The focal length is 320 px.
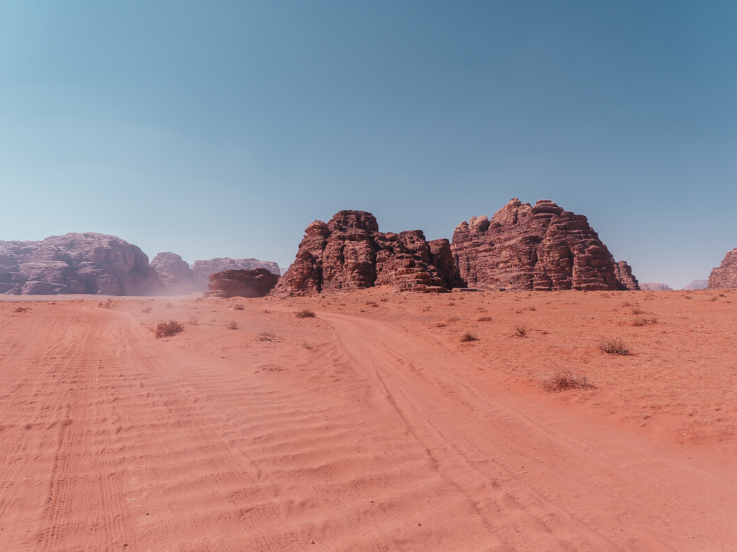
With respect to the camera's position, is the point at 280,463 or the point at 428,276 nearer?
the point at 280,463

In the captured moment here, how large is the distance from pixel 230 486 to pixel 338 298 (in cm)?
3492

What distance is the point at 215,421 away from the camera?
185 inches

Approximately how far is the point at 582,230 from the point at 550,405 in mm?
64427

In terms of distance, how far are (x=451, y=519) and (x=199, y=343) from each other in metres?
9.94

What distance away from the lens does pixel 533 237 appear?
61.9 metres

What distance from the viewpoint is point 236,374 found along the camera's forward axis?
284 inches

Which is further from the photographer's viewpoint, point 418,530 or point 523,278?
point 523,278

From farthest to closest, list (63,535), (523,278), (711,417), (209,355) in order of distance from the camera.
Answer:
(523,278) > (209,355) > (711,417) > (63,535)

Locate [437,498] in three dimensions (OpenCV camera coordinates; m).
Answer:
(0.68, 2.20, 3.15)

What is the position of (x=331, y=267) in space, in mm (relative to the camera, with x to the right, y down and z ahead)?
(-5989, -1331, 51250)

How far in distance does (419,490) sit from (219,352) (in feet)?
25.8

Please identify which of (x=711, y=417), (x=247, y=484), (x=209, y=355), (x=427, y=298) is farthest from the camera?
(x=427, y=298)

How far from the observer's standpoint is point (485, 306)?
80.4 ft

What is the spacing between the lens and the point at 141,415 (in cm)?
474

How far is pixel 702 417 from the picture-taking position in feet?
16.1

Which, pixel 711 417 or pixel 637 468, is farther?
pixel 711 417

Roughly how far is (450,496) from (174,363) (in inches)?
290

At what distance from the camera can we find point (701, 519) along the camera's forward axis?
2997 mm

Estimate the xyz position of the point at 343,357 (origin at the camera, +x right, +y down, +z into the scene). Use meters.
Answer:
(-0.74, 2.45, 9.53)

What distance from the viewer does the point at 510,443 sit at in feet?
14.7

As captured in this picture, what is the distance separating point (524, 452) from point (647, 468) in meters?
1.34

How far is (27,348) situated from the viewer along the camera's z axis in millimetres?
9248
